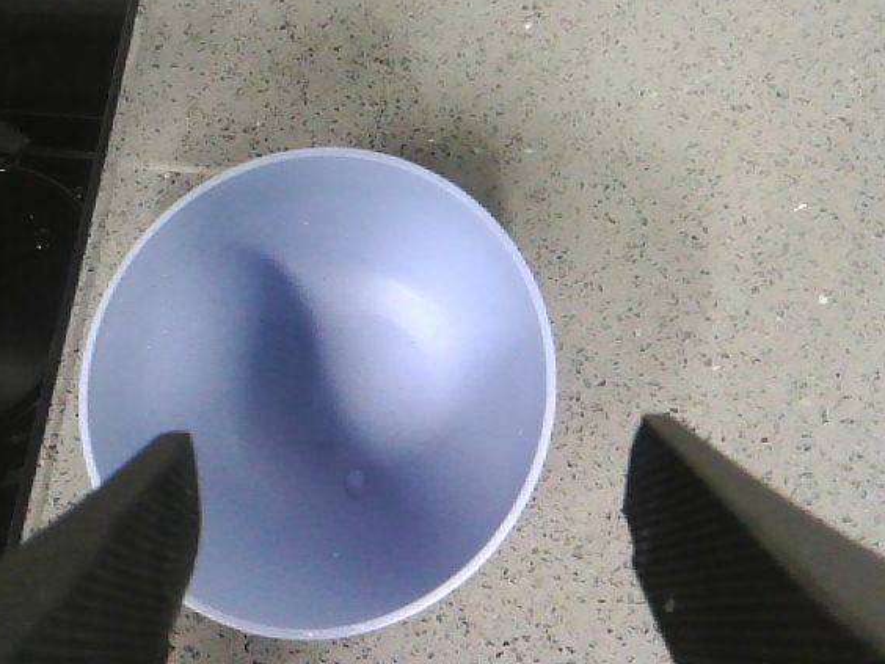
Prompt: What is the separation between the fingertips and the bowl near (328, 317)? Reply in plain English.
Response: The gap between the jaw tips and the bowl near (328, 317) is about 19 cm.

